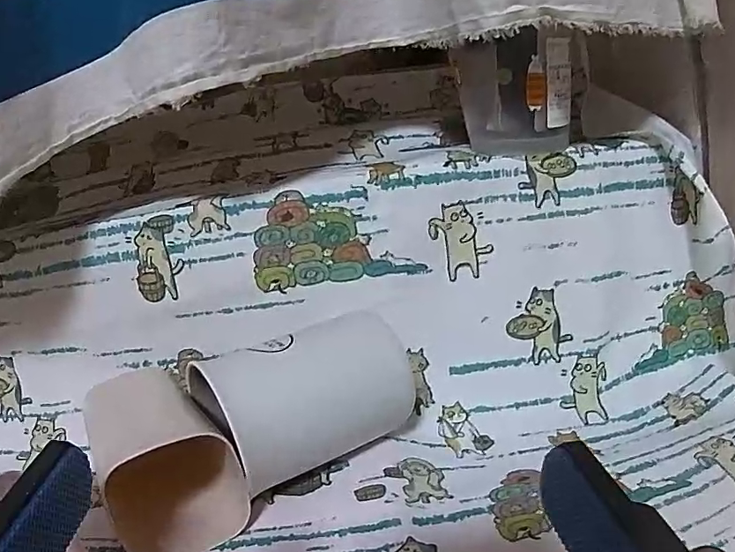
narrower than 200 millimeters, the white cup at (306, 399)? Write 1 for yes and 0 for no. 1
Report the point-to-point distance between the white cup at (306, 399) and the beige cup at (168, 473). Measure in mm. 99 millimeters
